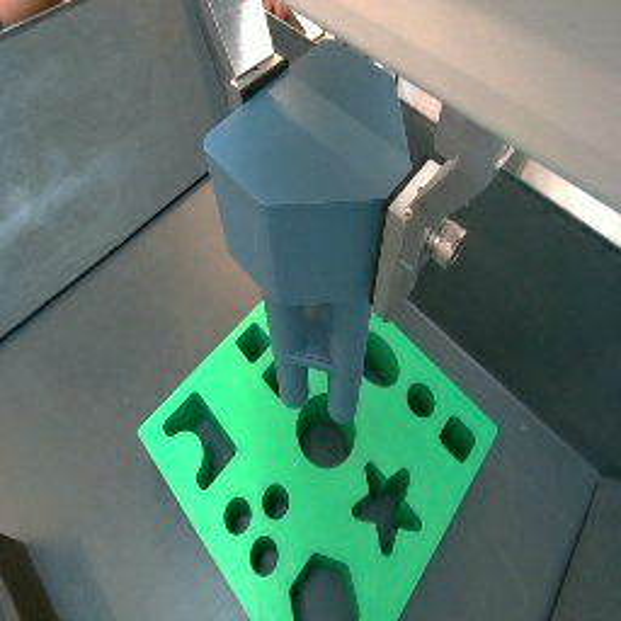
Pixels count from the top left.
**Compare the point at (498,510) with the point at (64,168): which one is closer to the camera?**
The point at (498,510)

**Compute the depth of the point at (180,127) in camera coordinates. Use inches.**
Around 20.4 inches

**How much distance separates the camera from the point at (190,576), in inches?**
Around 13.1 inches

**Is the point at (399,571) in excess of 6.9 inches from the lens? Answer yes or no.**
Yes

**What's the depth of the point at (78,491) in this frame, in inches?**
Around 14.2 inches

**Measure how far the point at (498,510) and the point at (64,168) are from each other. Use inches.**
Around 21.3 inches

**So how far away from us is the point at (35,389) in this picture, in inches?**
Around 15.8 inches

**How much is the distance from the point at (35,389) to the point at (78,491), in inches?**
Around 4.2 inches

